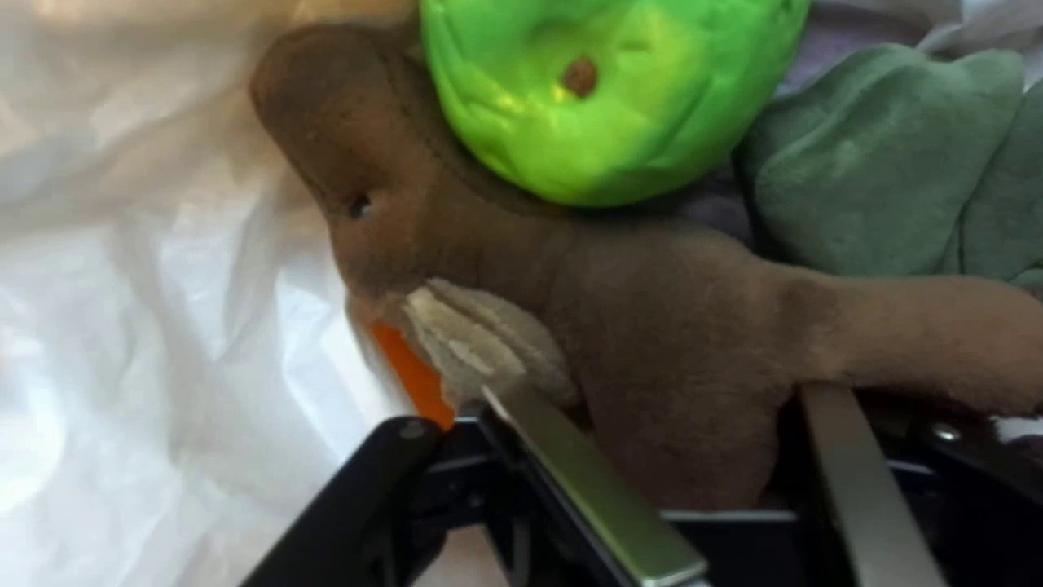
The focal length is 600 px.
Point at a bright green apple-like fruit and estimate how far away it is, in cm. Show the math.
Pixel: (606, 92)
Edge pixels: (440, 103), (764, 103)
Size in pixels = 764 - 440 = 324 px
Physical size ≈ 6.4 cm
Depth = focal length * physical size / size in pixels = 600 * 6.4 / 324 = 11.9 cm
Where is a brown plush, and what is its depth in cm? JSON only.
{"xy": [693, 328], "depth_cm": 11.3}
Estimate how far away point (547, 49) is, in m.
0.110
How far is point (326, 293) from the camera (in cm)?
17.0
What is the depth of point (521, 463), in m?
0.098
